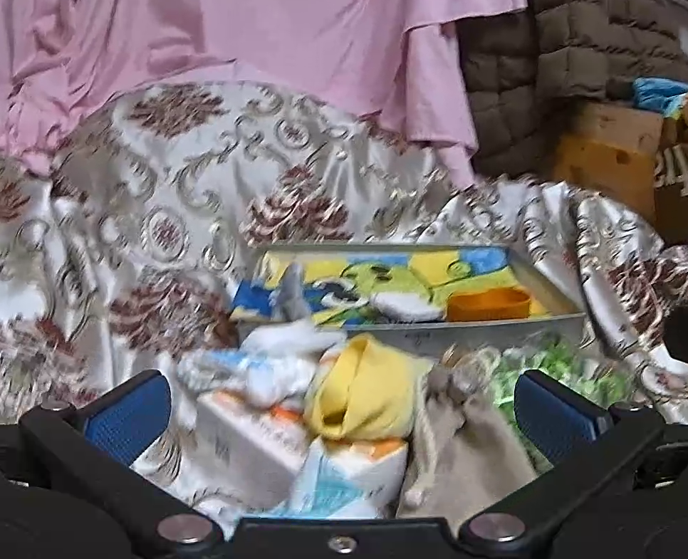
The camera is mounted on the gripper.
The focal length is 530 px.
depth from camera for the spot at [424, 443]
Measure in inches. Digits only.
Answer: 12.6
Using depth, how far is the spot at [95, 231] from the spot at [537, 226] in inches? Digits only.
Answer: 24.3
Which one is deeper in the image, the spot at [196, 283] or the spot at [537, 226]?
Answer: spot at [537, 226]
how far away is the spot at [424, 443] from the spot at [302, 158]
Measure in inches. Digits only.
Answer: 23.4
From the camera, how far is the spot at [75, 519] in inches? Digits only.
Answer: 2.2
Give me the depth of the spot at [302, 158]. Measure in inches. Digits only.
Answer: 32.4
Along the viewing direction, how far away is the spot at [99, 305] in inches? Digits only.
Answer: 16.1
